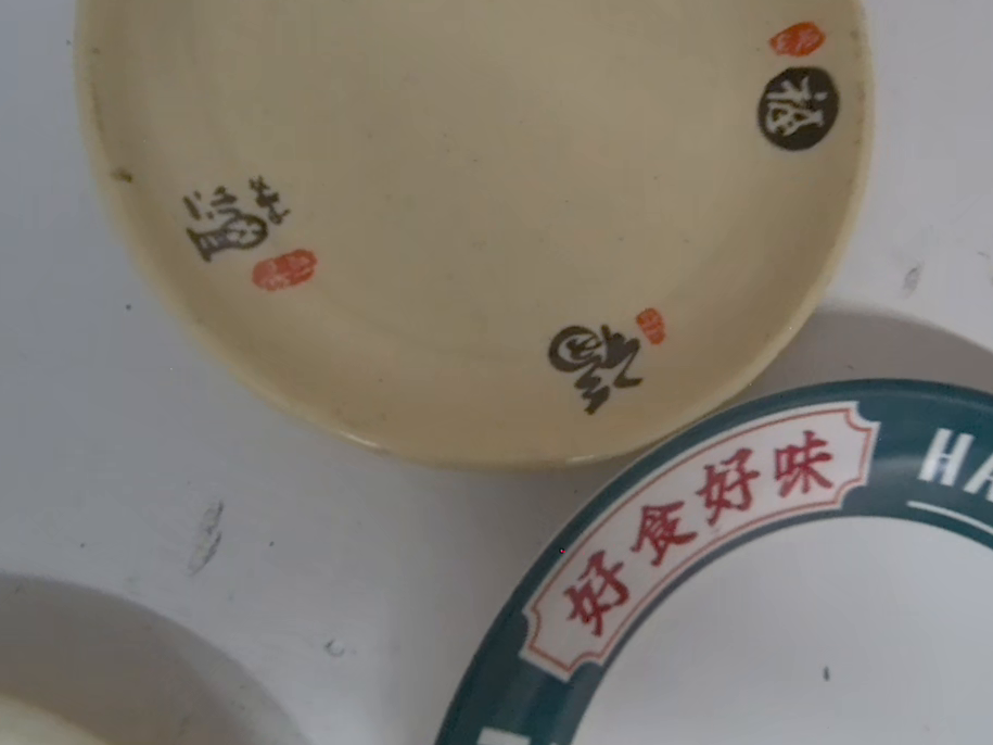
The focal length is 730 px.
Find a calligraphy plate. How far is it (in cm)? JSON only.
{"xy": [476, 61], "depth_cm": 15.4}
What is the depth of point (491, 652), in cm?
12.3
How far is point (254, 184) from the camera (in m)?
0.14
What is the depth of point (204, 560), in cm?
13.6
